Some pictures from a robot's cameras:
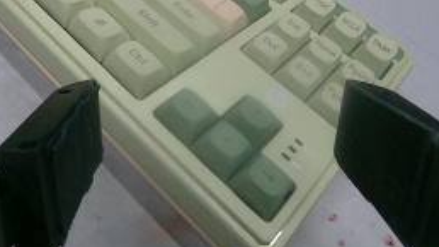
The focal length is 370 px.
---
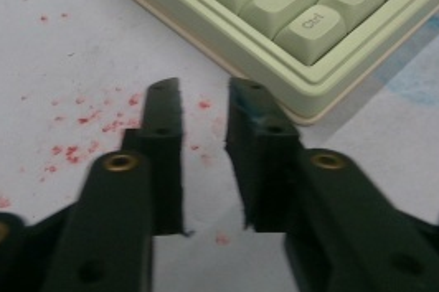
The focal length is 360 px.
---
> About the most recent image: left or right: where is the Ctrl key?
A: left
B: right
B
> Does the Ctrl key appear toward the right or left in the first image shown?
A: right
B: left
B
